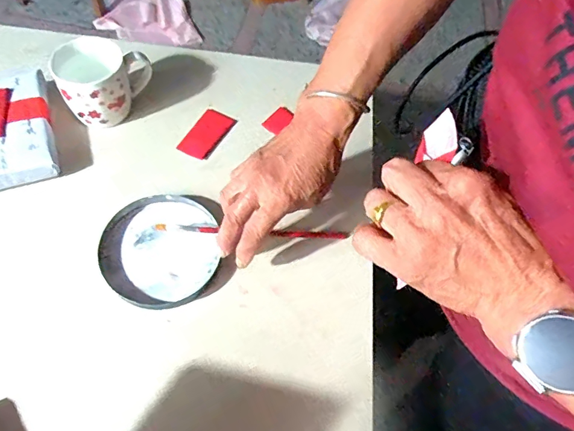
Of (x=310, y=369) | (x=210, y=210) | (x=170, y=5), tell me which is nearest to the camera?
(x=310, y=369)

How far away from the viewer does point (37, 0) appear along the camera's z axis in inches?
65.21

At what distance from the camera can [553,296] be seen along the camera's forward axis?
0.248m

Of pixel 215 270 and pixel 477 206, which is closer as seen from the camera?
pixel 477 206

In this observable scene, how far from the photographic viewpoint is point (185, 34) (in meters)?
1.638

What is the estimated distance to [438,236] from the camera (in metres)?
0.261

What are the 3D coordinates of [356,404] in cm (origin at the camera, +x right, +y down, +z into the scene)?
(6.3, 17.3, 40.1)

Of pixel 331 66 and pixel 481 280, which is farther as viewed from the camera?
pixel 331 66

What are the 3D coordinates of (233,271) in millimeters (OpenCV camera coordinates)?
(-57, 60, 455)

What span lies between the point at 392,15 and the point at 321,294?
0.270 m

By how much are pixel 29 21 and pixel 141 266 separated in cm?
174.7

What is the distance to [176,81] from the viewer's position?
22.49 inches

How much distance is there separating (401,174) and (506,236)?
0.228ft

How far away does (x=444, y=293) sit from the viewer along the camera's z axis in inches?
10.78

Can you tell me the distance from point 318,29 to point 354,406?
1.483 meters

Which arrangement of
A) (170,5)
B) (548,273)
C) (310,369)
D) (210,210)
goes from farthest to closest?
(170,5) → (210,210) → (310,369) → (548,273)

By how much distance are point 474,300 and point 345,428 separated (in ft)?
0.639

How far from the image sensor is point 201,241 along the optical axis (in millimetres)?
457

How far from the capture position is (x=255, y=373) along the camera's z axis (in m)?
0.416

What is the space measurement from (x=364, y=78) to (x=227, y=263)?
22.6 cm

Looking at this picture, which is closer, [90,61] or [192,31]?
[90,61]

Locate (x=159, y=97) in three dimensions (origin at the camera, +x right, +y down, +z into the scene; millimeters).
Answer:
(-168, -155, 561)

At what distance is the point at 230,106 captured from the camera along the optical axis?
1.890 ft
